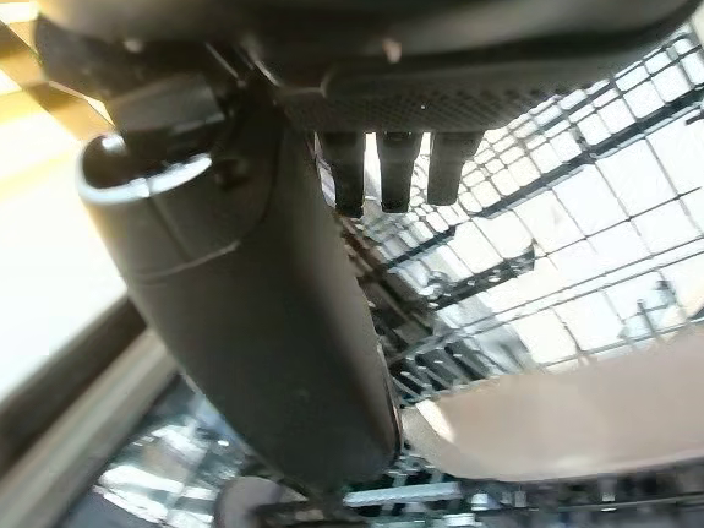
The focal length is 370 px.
### So how far away from us is the spot at (178, 190) in this picture?
1) 5 centimetres 2) 14 centimetres 3) 8 centimetres
1

### How far do you reckon the spot at (550, 86) is from the spot at (178, 190)?
1) 9 centimetres 2) 5 centimetres 3) 3 centimetres 4) 2 centimetres
2

### Distance of the spot at (567, 10) from the lens?
1) 4 centimetres 2) 2 centimetres
1

### Find the real distance, not the image one, between the spot at (429, 21) and the spot at (389, 118). Roughly is fine.
2 centimetres

### Can you estimate how far the spot at (370, 103) is from the spot at (567, 10)? Roughly is fine.
3 centimetres

### What's the range from the camera to the spot at (550, 86)?
1) 2 centimetres 2) 3 centimetres 3) 9 centimetres 4) 5 centimetres
4

### What's the distance to the spot at (389, 118) from the camera position?
1) 4 centimetres 2) 6 centimetres
2

